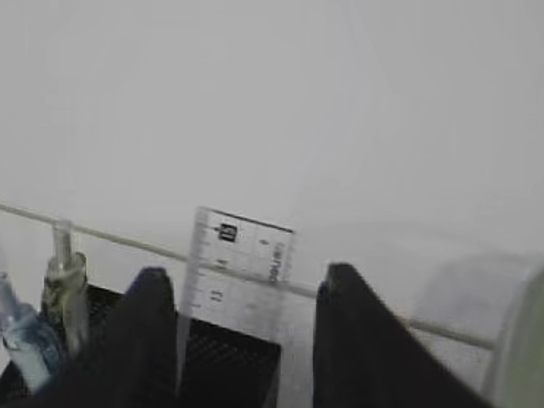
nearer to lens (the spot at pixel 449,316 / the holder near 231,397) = holder near 231,397
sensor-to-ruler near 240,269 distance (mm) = 202
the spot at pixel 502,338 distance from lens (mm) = 248
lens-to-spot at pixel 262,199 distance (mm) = 381
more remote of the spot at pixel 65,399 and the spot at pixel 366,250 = spot at pixel 366,250
